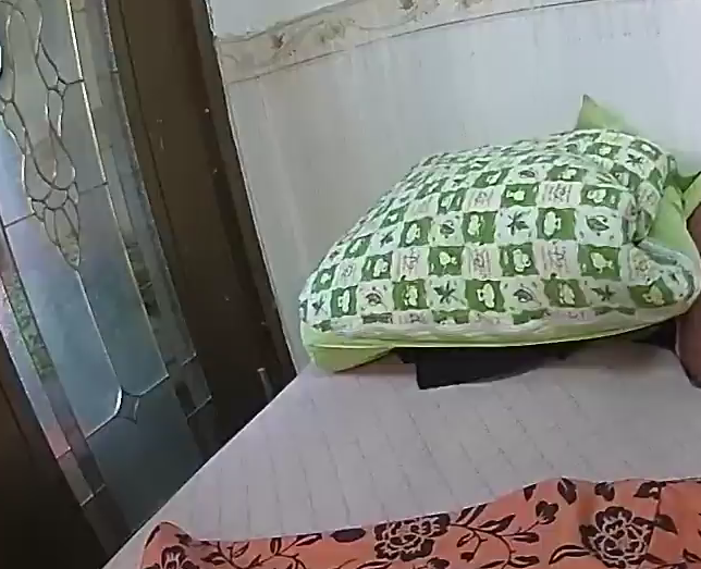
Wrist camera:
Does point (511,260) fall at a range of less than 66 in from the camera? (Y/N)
Y
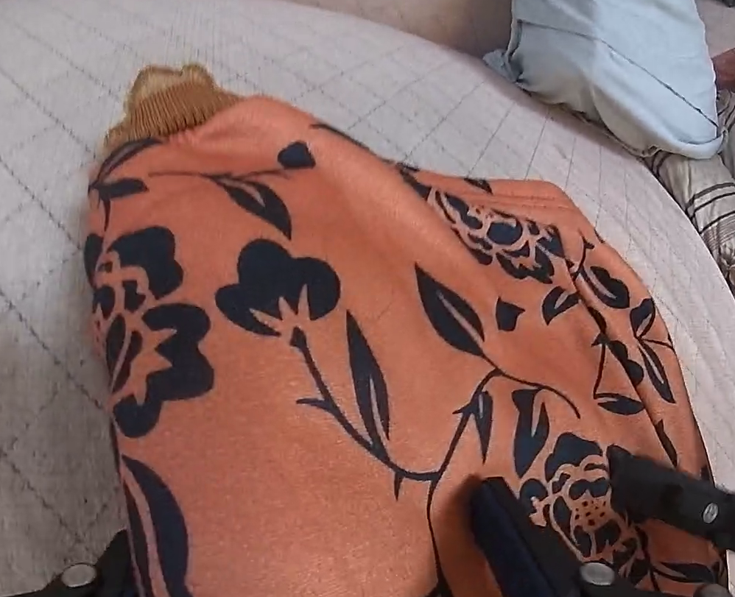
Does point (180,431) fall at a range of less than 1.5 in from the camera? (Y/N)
N
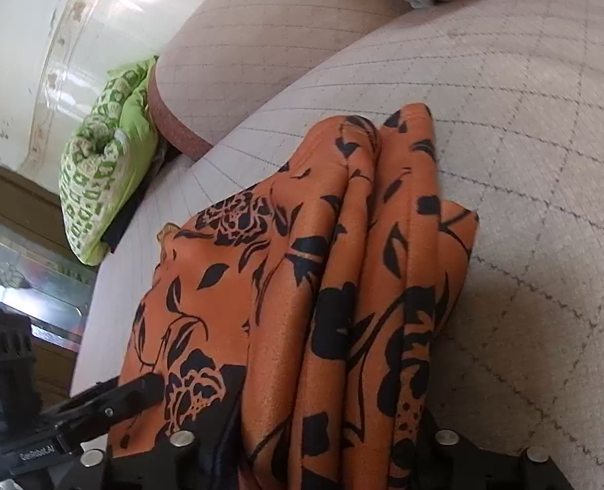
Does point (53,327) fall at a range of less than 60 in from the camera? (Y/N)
Y
